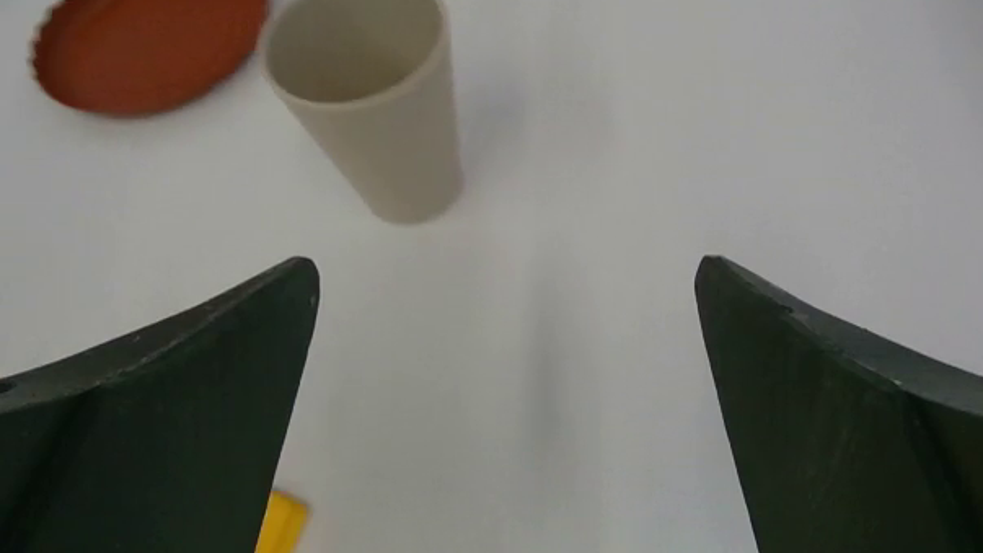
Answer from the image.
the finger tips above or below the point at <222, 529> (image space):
Above
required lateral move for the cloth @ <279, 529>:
Left
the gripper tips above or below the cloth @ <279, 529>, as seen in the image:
Above
